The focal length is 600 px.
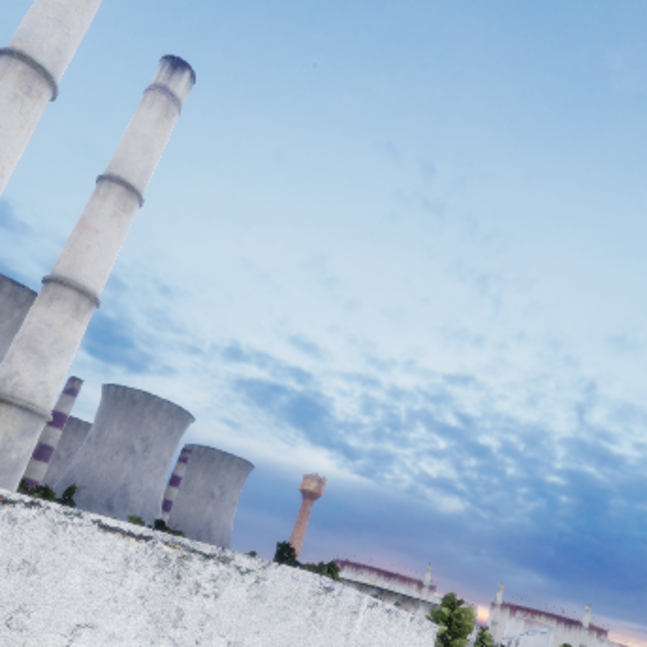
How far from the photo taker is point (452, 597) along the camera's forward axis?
1434 inches

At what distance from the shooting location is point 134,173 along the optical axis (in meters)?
33.9

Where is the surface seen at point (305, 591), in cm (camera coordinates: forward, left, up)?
(835, 25, -395)

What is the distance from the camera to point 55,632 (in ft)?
29.4

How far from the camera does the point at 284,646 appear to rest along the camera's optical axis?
26.4 feet

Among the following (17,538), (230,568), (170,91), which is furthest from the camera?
(170,91)

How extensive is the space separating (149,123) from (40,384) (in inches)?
596

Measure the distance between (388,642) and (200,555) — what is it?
881 centimetres

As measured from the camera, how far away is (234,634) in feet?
27.2

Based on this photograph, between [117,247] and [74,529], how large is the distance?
81.8ft

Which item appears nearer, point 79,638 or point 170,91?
point 79,638

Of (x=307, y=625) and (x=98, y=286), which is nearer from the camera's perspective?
(x=307, y=625)

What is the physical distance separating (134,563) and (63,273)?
24262mm

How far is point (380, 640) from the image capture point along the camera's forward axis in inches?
552

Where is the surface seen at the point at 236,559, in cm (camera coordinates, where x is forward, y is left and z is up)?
(885, 131, -363)

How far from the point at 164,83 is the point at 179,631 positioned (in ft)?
109

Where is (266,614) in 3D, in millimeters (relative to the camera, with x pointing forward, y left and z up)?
(8330, 827, -4274)

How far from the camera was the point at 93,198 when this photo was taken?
33000 millimetres

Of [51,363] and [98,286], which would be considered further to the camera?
[98,286]

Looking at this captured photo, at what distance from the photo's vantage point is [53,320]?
29824 millimetres

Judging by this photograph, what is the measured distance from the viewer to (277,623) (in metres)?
8.22

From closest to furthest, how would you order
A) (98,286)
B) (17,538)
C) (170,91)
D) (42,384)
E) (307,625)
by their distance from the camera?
(307,625)
(17,538)
(42,384)
(98,286)
(170,91)

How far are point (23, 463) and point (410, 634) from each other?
19.1 metres
